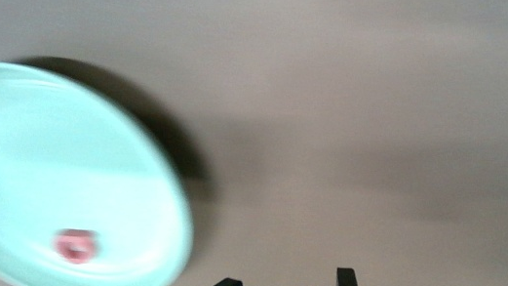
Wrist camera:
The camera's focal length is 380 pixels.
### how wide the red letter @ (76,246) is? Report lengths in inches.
Around 1.4 in

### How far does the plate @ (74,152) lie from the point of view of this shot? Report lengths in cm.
Around 26.9 cm

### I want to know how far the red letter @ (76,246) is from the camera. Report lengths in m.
Around 0.305 m

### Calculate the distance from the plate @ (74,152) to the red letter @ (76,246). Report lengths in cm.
Around 8.6 cm

